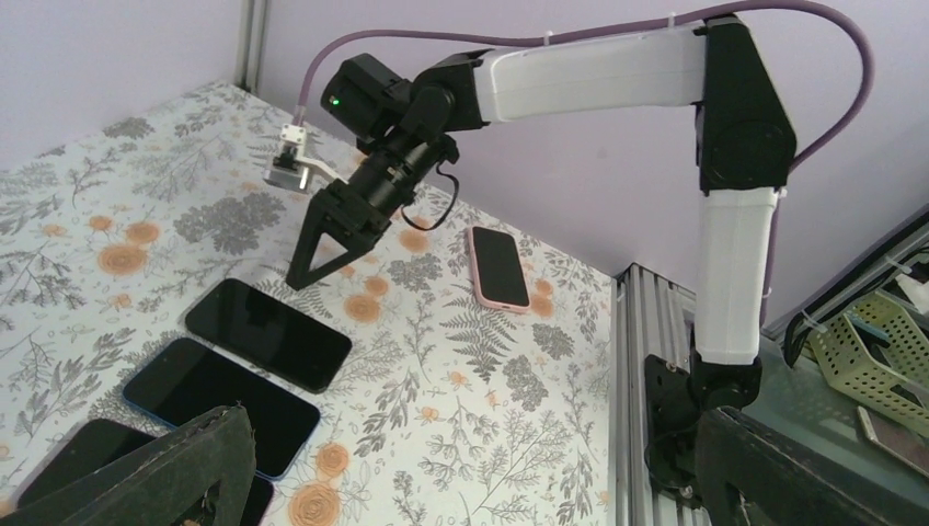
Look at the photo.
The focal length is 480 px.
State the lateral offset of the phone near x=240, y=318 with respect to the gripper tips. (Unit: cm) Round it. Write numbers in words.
Left twenty-three centimetres.

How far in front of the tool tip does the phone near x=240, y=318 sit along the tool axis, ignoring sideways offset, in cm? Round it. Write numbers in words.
Thirty-two centimetres.

